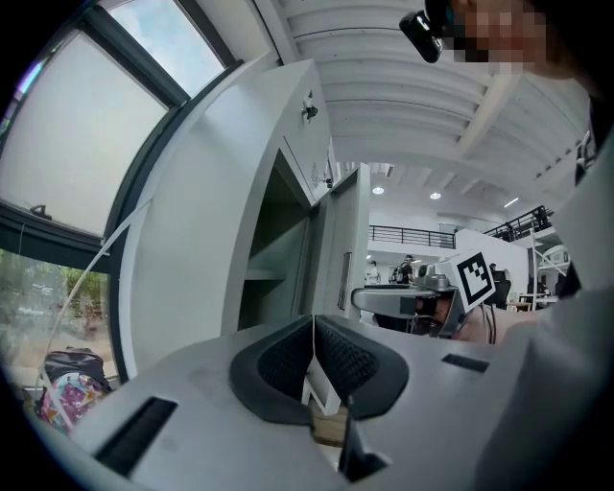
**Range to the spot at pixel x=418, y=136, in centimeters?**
Looks like 124.4 cm.

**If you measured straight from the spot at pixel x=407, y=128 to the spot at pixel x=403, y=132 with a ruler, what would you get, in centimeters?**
Around 9.2 cm, point to point.

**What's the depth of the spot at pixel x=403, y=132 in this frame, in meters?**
I'd estimate 1.313 m.

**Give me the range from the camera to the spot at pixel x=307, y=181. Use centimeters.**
36.9 cm.

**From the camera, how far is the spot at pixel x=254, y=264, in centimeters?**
Roughly 47.7 cm from the viewpoint.

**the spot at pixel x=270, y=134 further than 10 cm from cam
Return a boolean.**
true

